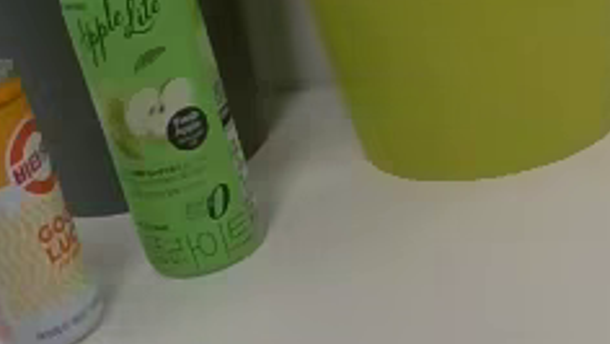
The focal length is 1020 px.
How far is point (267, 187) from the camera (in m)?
0.593
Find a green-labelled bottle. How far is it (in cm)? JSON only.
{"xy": [140, 34], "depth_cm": 46.7}
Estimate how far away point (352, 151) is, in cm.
61.5
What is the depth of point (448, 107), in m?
0.524
